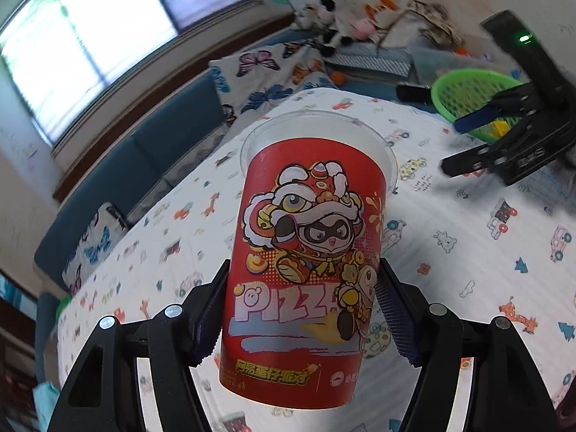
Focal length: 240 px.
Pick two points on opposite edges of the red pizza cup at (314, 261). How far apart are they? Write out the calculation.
True size ≈ 5.9 cm
Edges: (232, 247), (376, 272)
Size in pixels = √((376 - 232)² + (272 - 247)²) = 146 px
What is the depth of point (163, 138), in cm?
103.6
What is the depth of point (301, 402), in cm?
6.1
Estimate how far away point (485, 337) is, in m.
0.058
